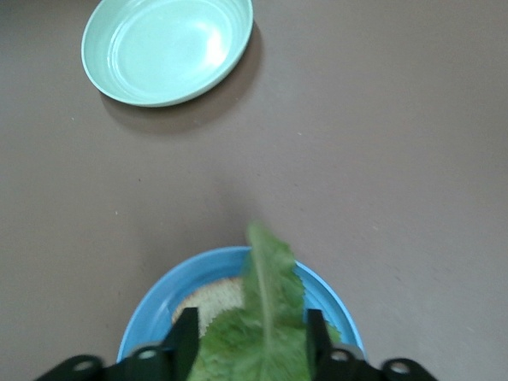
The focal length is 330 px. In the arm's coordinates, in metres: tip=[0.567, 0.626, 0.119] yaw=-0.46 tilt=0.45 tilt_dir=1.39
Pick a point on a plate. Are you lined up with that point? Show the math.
Plate: pixel (155, 53)
Going straight down, the gripper lands at: (275, 322)
Error right in the image ≈ -0.135 m
Error up in the image ≈ 0.287 m
Image right, in the arm's axes = (cos(yaw), sin(yaw)) = (cos(-0.46), sin(-0.46)) = (0.896, -0.444)
Image up, in the arm's axes = (-sin(yaw), cos(yaw)) = (0.444, 0.896)
Move = error right * image right + error up * image up = -0.135 * (0.896, -0.444) + 0.287 * (0.444, 0.896) = (0.006, 0.317) m
Goal = tip + move = (0.567, 0.626) + (0.006, 0.317) = (0.573, 0.943) m
Length of the move = sqrt(0.006^2 + 0.317^2) = 0.317 m
Lined up (within 0.02 m)? 0.317 >= 0.02, so no
